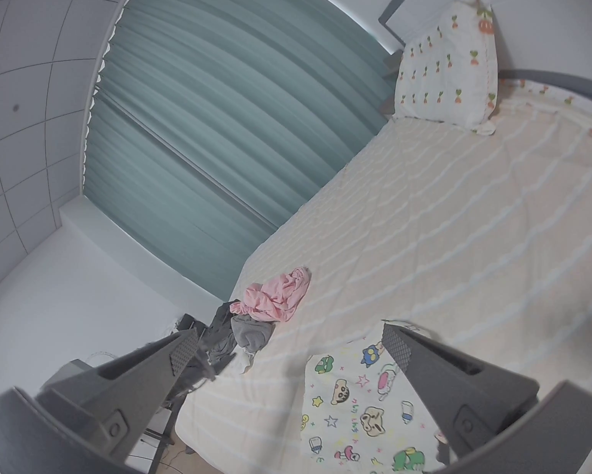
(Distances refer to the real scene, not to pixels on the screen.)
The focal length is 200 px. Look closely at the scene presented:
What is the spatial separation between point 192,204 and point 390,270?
6.421 ft

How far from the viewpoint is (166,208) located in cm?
192.7

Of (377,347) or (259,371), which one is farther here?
(259,371)

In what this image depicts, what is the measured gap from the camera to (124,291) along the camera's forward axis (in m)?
1.967

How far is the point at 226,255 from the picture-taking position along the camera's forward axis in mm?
2221

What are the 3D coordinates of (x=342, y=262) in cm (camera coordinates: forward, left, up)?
(61.6, -14.6, -7.9)

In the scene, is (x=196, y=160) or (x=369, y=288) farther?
(x=196, y=160)

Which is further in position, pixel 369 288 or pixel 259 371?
pixel 259 371

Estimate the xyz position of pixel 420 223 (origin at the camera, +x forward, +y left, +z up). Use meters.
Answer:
(0.438, -0.303, 0.032)

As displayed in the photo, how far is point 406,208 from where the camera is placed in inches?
20.05

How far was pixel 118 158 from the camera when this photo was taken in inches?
63.72

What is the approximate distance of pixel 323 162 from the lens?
1.514m

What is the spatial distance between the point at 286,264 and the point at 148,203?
1.958m

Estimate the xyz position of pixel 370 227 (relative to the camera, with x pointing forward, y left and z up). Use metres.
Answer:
(0.599, -0.232, 0.028)

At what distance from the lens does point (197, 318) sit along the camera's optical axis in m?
2.420

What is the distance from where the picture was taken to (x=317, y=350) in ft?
1.508

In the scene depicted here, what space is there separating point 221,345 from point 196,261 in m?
1.784

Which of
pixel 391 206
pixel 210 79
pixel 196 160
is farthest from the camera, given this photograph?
pixel 196 160

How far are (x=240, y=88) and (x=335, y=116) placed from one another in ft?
2.428

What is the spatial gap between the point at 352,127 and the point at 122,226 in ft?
10.099

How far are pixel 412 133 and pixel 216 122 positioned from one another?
1411mm

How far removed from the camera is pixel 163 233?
2.153 meters

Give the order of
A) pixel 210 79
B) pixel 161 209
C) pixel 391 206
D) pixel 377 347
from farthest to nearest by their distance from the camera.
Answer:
pixel 161 209 > pixel 210 79 > pixel 391 206 > pixel 377 347
